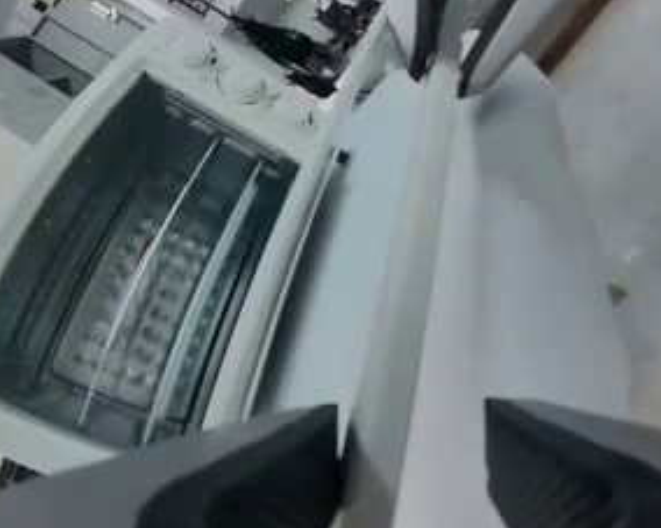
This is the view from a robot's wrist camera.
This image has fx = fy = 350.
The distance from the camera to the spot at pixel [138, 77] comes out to 30 cm.
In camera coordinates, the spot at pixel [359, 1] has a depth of 505 cm.
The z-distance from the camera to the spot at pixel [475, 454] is 12 cm.
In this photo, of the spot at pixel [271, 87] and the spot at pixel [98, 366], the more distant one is the spot at pixel [98, 366].
